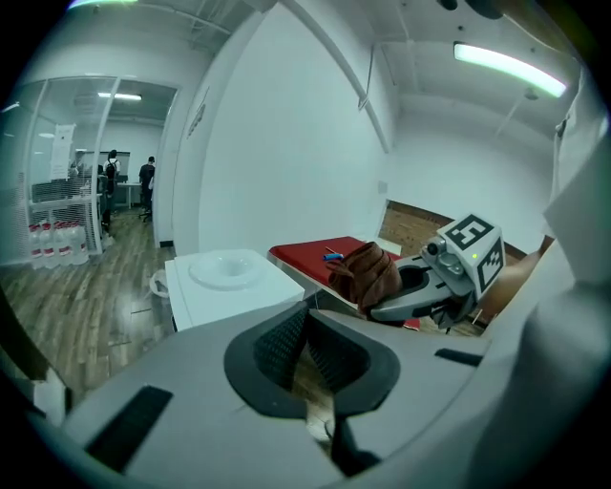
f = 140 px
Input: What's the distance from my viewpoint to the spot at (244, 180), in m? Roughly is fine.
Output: 0.56 m
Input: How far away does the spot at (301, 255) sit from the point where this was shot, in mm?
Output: 809 mm
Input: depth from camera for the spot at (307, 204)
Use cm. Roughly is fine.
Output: 94 cm
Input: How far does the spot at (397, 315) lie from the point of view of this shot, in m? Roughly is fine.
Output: 0.14 m
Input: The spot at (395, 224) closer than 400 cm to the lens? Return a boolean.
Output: true
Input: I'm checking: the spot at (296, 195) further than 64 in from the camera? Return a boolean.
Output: false
